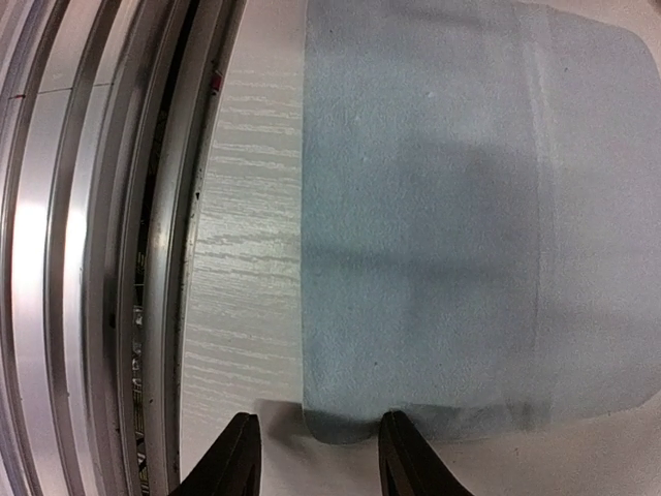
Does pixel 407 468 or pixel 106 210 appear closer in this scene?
pixel 407 468

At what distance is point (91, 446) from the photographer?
0.308 feet

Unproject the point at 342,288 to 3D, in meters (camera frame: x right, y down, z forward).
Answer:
(0.005, 0.011, 0.094)

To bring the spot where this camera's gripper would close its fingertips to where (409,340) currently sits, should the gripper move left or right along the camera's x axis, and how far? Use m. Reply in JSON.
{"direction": "right", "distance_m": 0.024}

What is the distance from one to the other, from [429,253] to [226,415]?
0.077 meters

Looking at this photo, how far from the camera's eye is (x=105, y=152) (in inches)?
3.56

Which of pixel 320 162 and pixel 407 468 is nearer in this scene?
pixel 407 468

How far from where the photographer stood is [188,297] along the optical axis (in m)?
0.098

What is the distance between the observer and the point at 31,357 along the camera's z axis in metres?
0.093

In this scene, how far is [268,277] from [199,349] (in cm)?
3.1

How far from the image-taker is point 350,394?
95 mm

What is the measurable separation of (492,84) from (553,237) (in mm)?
48

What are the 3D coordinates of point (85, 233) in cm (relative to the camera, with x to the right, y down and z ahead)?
(-7.1, -0.5, 9.0)

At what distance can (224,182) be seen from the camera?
9.6cm

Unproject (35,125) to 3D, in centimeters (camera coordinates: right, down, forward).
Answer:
(-9.9, -4.3, 9.0)

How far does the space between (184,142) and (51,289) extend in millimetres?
66

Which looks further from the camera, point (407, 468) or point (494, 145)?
point (494, 145)

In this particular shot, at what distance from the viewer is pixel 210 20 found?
0.351ft

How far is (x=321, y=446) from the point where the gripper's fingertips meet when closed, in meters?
0.008

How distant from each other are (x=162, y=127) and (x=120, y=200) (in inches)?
1.17

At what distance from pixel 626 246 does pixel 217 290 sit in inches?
5.08

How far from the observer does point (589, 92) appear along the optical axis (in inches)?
3.36

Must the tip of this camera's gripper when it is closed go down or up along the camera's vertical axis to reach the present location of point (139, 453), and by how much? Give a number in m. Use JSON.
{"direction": "down", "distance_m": 0.028}

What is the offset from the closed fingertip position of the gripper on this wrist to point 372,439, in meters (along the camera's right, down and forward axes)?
(0.015, 0.005, 0.002)

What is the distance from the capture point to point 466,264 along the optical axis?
0.091 metres
